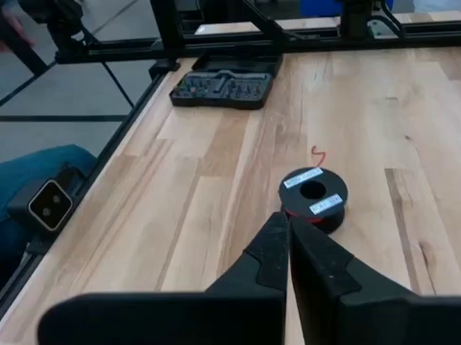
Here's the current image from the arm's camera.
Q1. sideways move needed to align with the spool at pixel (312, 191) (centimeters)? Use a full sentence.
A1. The arm's lateral step to align the jaws with the spool at pixel (312, 191) is 4.2 cm to the right.

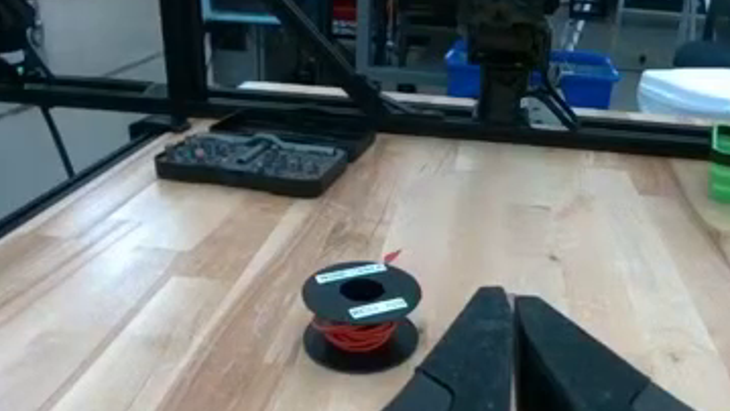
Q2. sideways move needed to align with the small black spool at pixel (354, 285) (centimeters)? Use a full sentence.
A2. The arm's lateral step to align the jaws with the small black spool at pixel (354, 285) is 6.7 cm to the left.

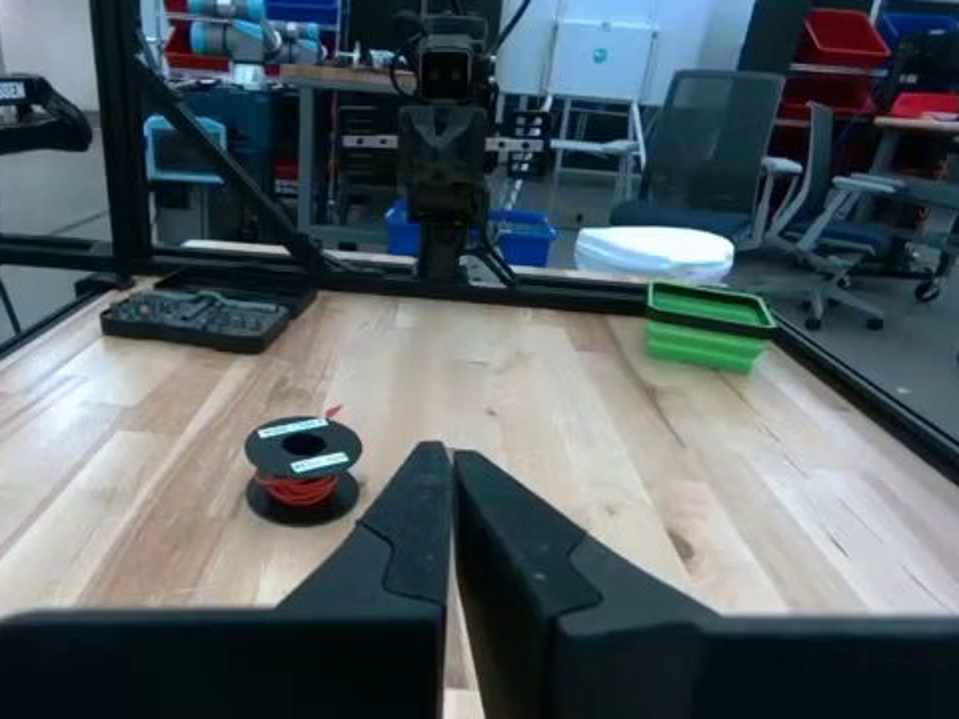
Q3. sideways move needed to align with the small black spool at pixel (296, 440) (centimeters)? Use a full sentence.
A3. The arm's lateral step to align the jaws with the small black spool at pixel (296, 440) is 6.6 cm to the left.

